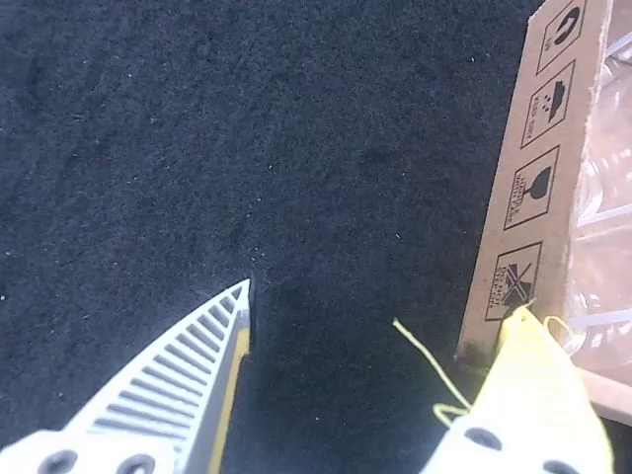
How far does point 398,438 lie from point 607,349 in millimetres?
86

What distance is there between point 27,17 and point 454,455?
19.2 cm

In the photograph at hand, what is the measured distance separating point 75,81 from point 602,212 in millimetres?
203

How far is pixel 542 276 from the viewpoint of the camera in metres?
0.12

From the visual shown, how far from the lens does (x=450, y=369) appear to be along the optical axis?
6.12 inches

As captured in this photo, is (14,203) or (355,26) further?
(355,26)

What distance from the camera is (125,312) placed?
145mm

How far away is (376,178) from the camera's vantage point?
0.17 metres

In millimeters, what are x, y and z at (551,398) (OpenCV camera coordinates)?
(45, 31, 82)

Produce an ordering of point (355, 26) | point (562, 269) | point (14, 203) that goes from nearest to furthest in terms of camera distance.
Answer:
point (562, 269), point (14, 203), point (355, 26)

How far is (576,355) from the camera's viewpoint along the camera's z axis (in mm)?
162

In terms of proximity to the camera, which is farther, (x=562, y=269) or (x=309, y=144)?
(x=309, y=144)

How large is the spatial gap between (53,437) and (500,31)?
207 millimetres

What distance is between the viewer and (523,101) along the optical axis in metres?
0.17

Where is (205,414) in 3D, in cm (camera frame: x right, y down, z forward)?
(-2.0, 3.8, 9.3)

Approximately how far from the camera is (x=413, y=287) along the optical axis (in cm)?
16.0

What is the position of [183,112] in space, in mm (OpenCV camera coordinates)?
(-44, -43, 163)

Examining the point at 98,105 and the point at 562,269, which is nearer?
the point at 562,269

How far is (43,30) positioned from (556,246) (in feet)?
0.61

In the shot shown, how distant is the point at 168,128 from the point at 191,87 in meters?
0.02

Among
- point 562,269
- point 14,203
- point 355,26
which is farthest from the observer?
point 355,26

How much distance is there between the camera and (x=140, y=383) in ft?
0.32

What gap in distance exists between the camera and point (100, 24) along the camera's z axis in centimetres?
16.6
